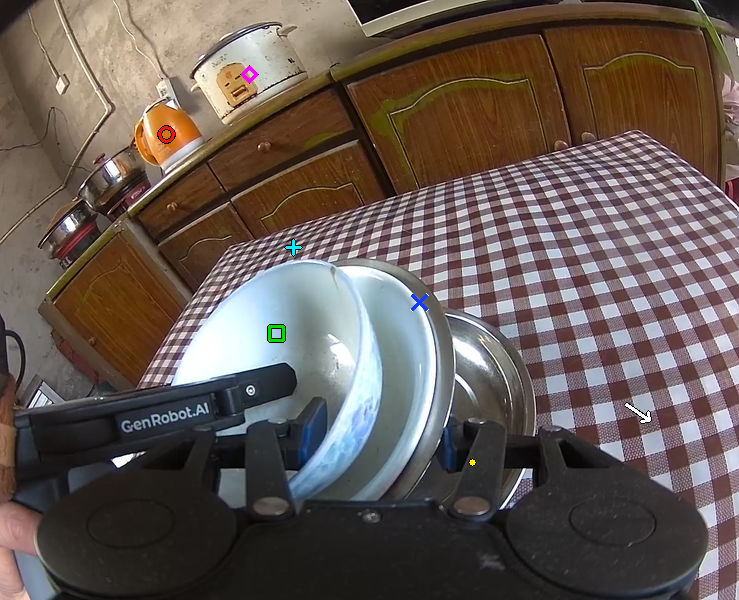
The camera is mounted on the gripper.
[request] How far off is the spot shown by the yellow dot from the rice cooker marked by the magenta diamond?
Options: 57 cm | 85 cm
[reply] 85 cm
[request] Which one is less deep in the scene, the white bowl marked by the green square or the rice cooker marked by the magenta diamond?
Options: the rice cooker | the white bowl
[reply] the white bowl
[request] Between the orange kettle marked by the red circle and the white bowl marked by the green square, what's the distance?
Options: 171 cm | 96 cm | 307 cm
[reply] 96 cm
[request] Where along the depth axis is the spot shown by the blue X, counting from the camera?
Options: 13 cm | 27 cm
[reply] 13 cm
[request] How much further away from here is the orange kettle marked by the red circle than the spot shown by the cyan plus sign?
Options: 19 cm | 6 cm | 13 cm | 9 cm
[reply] 19 cm
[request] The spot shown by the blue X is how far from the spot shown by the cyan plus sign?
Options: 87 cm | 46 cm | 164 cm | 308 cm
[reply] 46 cm
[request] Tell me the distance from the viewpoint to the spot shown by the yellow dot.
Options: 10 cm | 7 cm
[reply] 7 cm
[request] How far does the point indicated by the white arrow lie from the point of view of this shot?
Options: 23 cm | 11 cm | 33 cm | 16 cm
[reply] 16 cm
